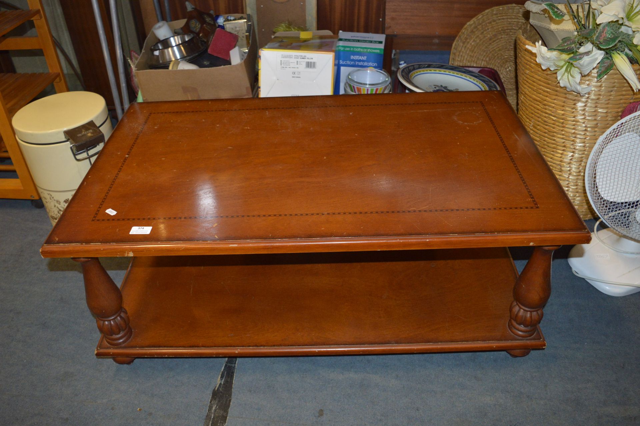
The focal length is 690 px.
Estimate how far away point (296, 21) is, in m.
2.269
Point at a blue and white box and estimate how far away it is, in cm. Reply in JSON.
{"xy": [356, 55], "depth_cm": 207.3}
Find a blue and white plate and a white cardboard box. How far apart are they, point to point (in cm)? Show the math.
Blue and white plate: pixel (443, 78), depth ~ 203.3 cm
White cardboard box: pixel (297, 66), depth ~ 197.5 cm
Difference across the image ~ 42.9 cm
Depth difference = 203.3 - 197.5 = 5.8 cm
Total distance = sqrt(difference across the image**2 + depth difference**2) = sqrt(42.9**2 + 5.8**2) = 43.3 cm
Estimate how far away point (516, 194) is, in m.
1.481
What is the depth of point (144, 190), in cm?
152.2
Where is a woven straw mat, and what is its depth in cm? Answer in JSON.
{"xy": [491, 44], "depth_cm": 223.1}
